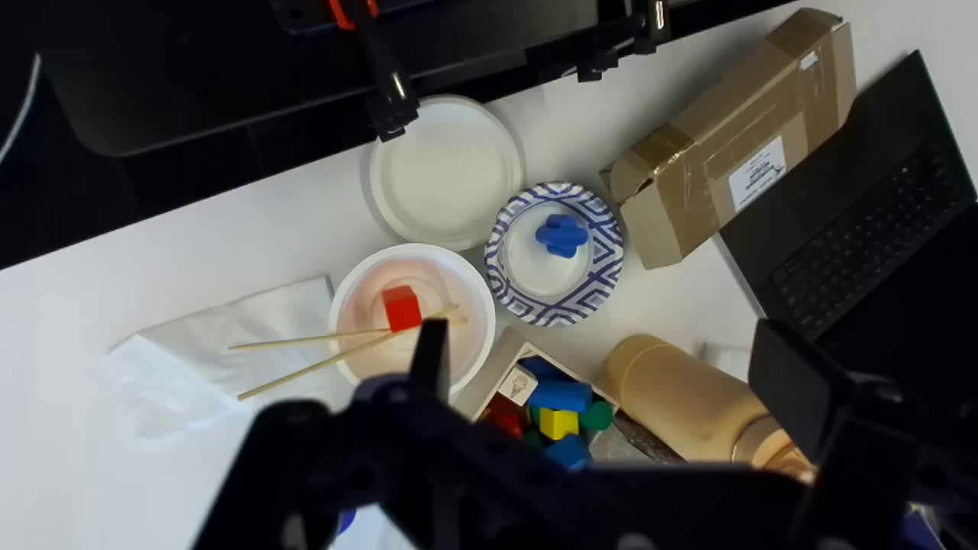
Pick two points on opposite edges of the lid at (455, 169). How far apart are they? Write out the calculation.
Real size ≈ 15.0 cm
Opposite edges: (392, 227), (503, 126)
Size in pixels = sqrt((503 - 392)^2 + (227 - 126)^2) = 150 px
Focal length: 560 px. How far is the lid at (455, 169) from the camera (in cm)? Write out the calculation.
Distance from the camera = focal length * real size / size in pixels = 560 * 15.0 / 150 = 56.0 cm
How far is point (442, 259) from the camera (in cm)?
53.6
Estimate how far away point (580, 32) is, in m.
0.446
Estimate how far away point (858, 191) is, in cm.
68.7
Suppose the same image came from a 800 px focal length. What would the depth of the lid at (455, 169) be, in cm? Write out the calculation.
Distance from the camera = focal length * real size / size in pixels = 800 * 15.0 / 150 = 80.0 cm
